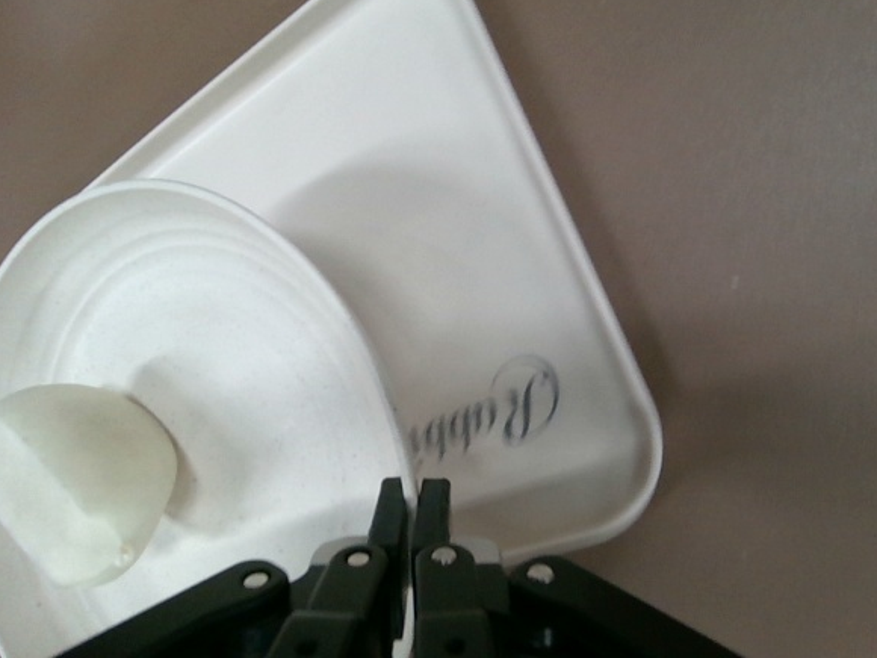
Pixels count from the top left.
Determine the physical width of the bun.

About 6.6 centimetres.

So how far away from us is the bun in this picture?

About 18.0 centimetres.

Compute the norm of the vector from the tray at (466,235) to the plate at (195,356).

About 10.4 centimetres.

